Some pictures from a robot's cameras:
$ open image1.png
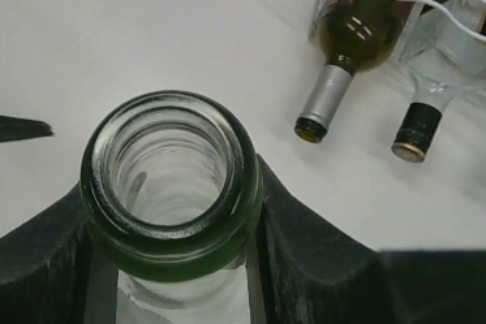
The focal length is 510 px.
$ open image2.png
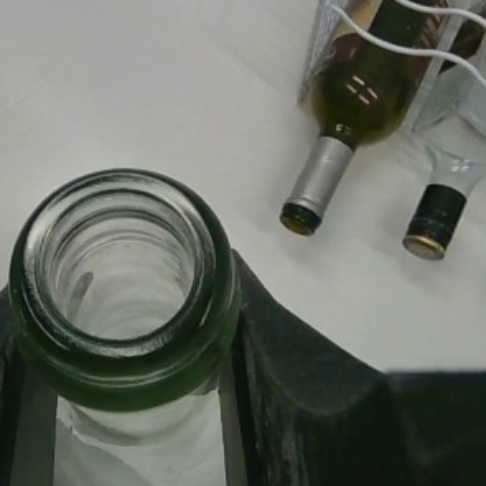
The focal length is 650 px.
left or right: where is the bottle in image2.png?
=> right
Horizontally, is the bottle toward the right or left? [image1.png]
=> right
